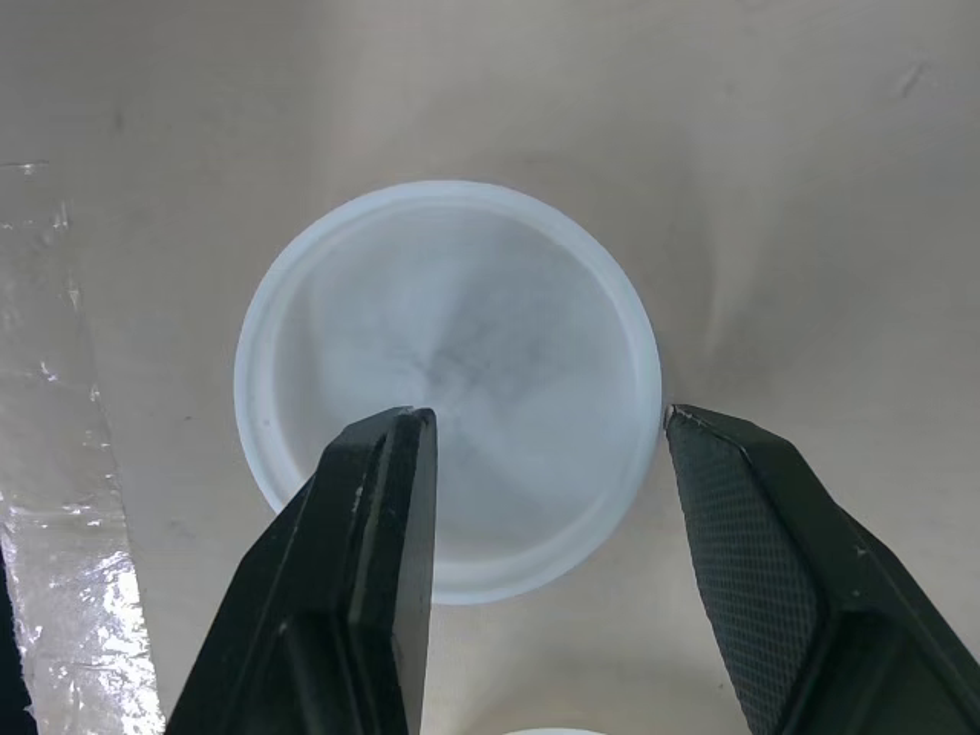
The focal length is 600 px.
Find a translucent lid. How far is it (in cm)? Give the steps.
Location: (443, 385)
Opposite edges: (267, 274), (637, 487)
Size in the image = √((637 - 267)² + (487 - 274)²) = 427 px
True size ≈ 7.3 cm
Distance from the camera = focal length × true size / size in the image = 600 × 7.3 / 427 = 10.3 cm
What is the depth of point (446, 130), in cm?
9.7
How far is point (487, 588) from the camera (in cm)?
10.5
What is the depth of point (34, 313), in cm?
10.9
